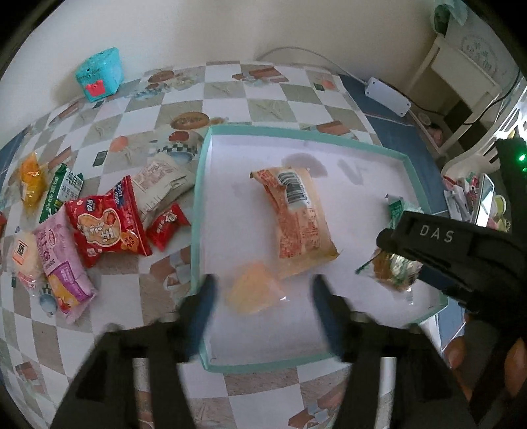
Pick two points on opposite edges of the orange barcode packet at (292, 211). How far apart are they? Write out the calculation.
True size ≈ 9.1 cm
Endpoints: (280, 167), (309, 268)
Size in pixels = √((309 − 280)² + (268 − 167)²) = 105 px
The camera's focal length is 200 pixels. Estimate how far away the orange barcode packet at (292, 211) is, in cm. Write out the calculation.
Depth = focal length × true size / size in pixels = 200 × 9.1 / 105 = 17.3 cm
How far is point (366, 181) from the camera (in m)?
0.239
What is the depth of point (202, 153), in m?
0.182
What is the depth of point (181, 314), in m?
0.076
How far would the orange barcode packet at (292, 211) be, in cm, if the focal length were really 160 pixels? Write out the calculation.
Depth = focal length × true size / size in pixels = 160 × 9.1 / 105 = 13.9 cm
